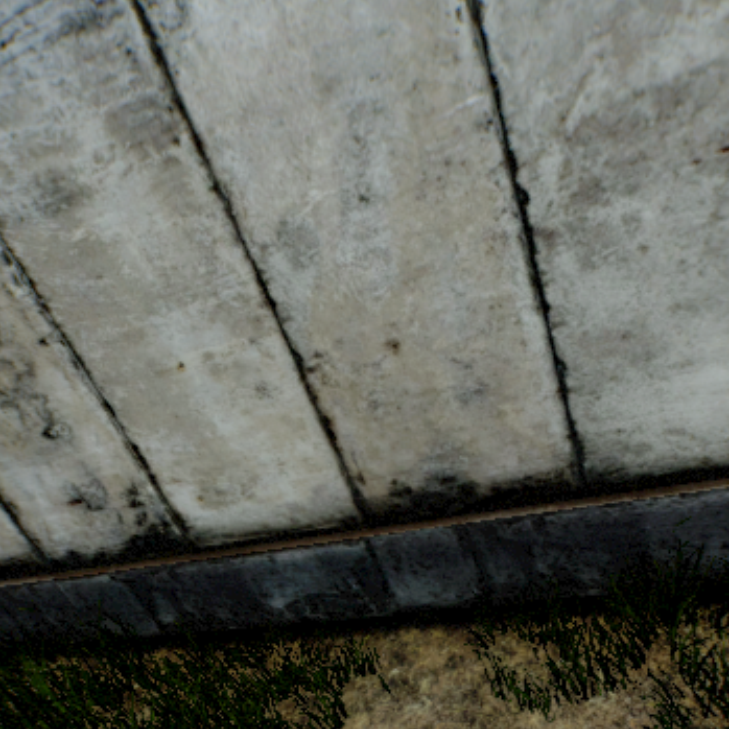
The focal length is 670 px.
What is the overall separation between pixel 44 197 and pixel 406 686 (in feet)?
10.4

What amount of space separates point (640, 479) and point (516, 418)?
0.69m

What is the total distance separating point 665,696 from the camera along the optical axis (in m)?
3.05

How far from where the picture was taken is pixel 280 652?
4.29m

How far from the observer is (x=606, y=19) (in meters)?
2.53

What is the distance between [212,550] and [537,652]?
2106 mm

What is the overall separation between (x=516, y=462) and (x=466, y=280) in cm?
98

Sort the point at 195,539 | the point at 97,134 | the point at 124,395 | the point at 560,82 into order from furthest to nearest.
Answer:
the point at 195,539, the point at 124,395, the point at 97,134, the point at 560,82

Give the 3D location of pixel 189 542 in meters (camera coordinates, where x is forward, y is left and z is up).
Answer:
(4.19, 1.13, -1.16)

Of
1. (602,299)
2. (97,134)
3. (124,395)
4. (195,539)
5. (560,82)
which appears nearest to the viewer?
(560,82)

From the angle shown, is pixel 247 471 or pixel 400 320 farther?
pixel 247 471

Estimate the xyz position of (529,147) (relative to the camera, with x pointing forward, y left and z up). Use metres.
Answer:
(2.76, -0.64, 0.81)

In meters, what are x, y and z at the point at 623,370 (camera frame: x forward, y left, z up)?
(3.04, -1.18, -0.05)

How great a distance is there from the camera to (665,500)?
10.6ft

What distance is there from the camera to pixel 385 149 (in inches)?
114

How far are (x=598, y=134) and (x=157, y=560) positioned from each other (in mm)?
3526

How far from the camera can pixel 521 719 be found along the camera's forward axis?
3.21m

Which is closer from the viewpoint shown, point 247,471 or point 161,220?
point 161,220

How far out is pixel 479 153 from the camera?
9.22 feet

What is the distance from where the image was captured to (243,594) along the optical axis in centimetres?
424

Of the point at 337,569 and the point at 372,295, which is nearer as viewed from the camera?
the point at 372,295

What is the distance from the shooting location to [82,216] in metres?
3.35

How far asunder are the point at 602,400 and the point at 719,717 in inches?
62.8
